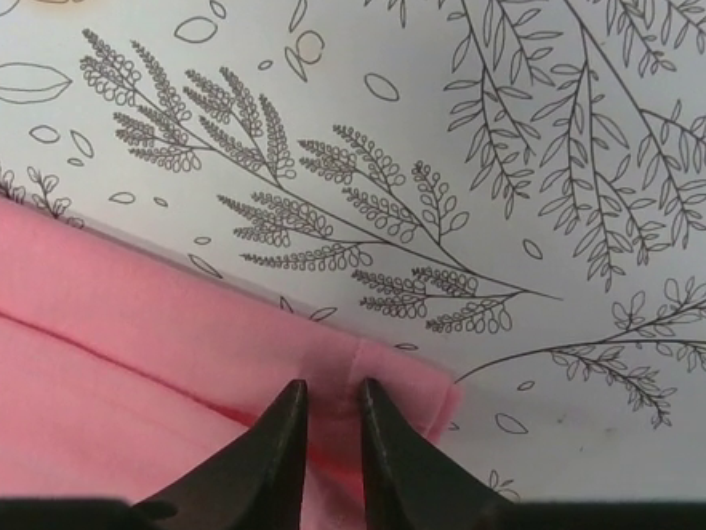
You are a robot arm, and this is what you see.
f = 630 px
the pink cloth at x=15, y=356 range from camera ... 158 mm
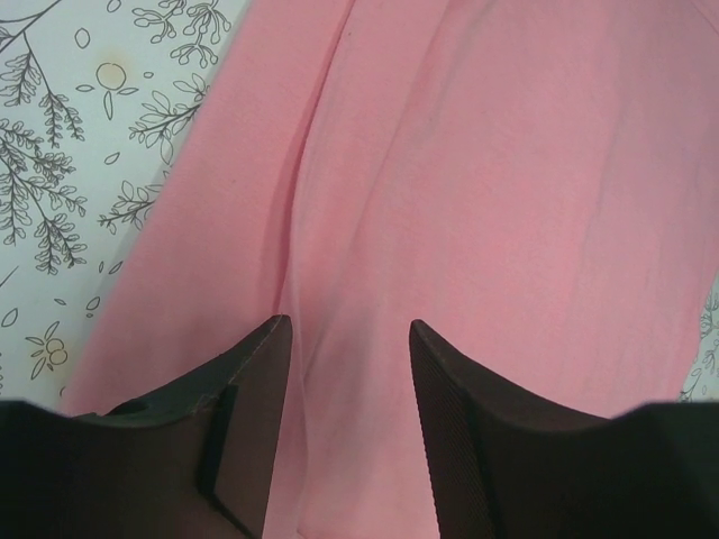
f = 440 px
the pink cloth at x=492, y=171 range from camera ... 216 mm
